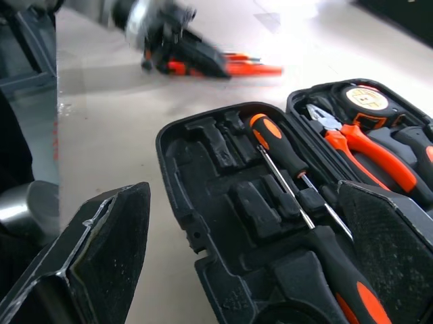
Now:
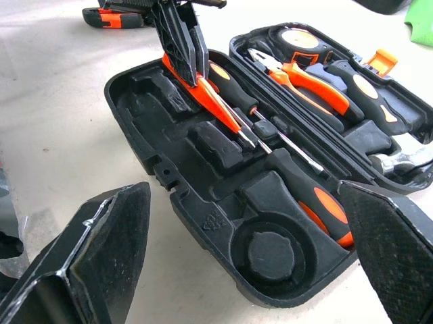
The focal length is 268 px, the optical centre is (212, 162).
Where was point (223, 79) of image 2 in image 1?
[274, 137]
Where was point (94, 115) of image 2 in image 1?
[146, 161]
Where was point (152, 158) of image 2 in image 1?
[186, 216]
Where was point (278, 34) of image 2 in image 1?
[342, 91]
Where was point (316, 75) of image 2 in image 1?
[380, 142]
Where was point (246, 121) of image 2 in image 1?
[291, 187]
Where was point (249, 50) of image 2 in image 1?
[309, 106]
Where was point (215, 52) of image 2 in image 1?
[271, 107]
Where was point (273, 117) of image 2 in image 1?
[322, 186]
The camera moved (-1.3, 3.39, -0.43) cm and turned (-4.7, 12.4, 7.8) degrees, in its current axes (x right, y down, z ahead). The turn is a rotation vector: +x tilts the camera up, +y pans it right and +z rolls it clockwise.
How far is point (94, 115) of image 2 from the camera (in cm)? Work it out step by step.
Match in image 1: (146, 161)
Lens distortion: small
Corrected for the turn = (146, 161) rotated by (4.7, -12.4, -7.8) degrees = (79, 152)
Parallax in y = 152 - 115 = 37 px
Pixels from centre = 152 - 162 = -10 px
Depth = (focal length · move down - pixels from centre · move ahead) / parallax = (268 · 3.39 - (-10) · (-0.43)) / 37 = (908.52 - 4.3) / 37 = 904.22 / 37 = 24.4 cm
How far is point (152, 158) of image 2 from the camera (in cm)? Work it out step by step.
Match in image 1: (186, 216)
Lens distortion: small
Corrected for the turn = (186, 216) rotated by (4.7, -12.4, -7.8) degrees = (133, 202)
Parallax in y = 202 - 158 = 44 px
Pixels from centre = 202 - 162 = 40 px
Depth = (focal length · move down - pixels from centre · move ahead) / parallax = (268 · 3.39 - 40 · (-0.43)) / 44 = (908.52 - (-17.2)) / 44 = 925.72 / 44 = 21.0 cm
